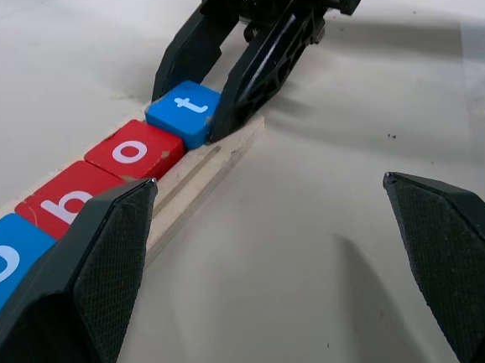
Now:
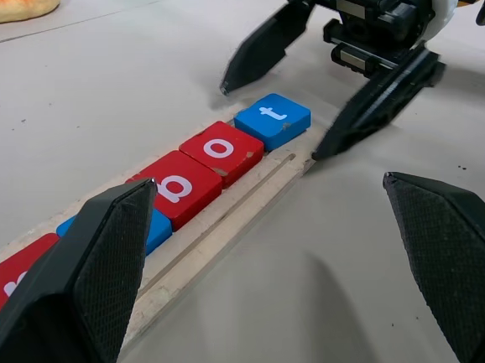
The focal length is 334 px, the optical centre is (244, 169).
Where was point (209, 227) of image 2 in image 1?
hidden
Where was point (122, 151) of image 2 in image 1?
[24, 168]
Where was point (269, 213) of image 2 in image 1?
[191, 216]
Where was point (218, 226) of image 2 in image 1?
hidden
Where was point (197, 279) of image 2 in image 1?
hidden
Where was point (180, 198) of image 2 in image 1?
hidden
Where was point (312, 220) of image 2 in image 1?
[238, 217]
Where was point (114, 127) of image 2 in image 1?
[16, 141]
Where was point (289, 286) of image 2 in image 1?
[213, 297]
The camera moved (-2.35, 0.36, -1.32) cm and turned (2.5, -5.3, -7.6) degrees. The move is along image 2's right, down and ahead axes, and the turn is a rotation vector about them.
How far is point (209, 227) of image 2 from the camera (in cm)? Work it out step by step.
Same point in image 1: hidden, so can't triangulate
Depth ≈ 13.7 cm
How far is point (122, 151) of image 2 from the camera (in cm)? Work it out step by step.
Same point in image 1: (24, 168)
Lens distortion: small
Without the rotation = (24, 168) rotated by (-2.5, 5.3, 7.6) degrees = (67, 157)
Disparity in x = 67 − 122 = -55 px
Pixels from centre = 67 − 244 = -177 px
Depth = (focal length × move right − pixels from centre × move ahead) / disparity = (334 × (-2.35) − (-177) × (-1.32)) / (-55) = (-784.9 − 233.64) / (-55) = -1018.54 / (-55) = 18.5 cm
